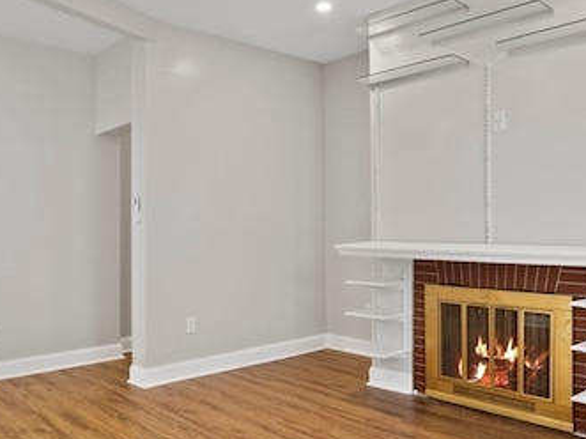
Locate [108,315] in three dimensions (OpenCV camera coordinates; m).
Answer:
(-1.70, 0.90, 5.31)

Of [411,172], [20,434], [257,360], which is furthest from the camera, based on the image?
[257,360]

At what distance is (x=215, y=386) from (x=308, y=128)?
258 cm

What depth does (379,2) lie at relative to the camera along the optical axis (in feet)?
13.3

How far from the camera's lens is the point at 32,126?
4.96 metres

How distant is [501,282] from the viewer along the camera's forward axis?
11.4ft

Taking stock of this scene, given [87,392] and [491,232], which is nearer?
[491,232]

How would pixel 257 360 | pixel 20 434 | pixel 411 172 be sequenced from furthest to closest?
pixel 257 360, pixel 411 172, pixel 20 434

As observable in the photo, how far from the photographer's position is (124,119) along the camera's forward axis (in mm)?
4875

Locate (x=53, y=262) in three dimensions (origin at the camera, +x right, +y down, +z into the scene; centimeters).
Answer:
(-207, 38, 502)

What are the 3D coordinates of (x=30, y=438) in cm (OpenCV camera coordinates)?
(-150, 125, 327)

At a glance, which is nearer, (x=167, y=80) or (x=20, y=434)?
(x=20, y=434)

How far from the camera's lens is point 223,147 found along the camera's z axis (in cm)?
485

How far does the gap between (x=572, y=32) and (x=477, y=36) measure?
643 mm

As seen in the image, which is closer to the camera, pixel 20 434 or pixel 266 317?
pixel 20 434

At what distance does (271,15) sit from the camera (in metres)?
4.34

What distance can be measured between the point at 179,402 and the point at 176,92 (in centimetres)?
235

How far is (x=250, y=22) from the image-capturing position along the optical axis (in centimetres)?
449

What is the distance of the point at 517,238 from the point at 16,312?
396 centimetres

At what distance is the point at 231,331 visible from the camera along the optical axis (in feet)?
15.9

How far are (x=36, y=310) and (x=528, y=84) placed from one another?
4204 mm

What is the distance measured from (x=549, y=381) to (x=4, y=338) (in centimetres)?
412

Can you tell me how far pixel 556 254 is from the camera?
2.91 metres
